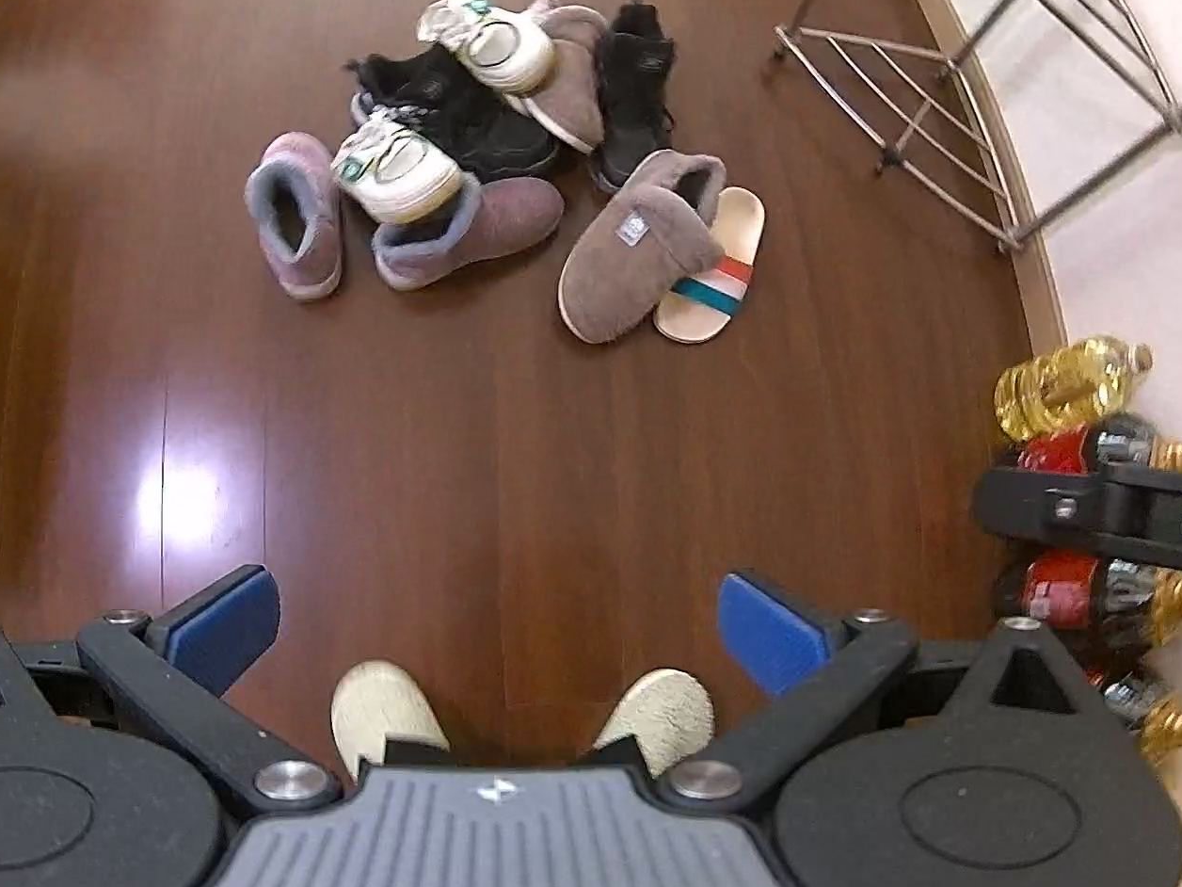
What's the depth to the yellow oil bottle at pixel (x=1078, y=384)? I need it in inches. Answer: 26.7 in
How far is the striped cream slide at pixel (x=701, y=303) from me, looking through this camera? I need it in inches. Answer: 32.6 in
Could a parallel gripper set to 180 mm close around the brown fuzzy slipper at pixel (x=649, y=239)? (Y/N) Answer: Y
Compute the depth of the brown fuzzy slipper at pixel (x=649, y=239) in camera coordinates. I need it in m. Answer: 0.763 m
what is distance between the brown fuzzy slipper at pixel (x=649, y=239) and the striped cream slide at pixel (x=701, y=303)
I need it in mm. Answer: 118 mm
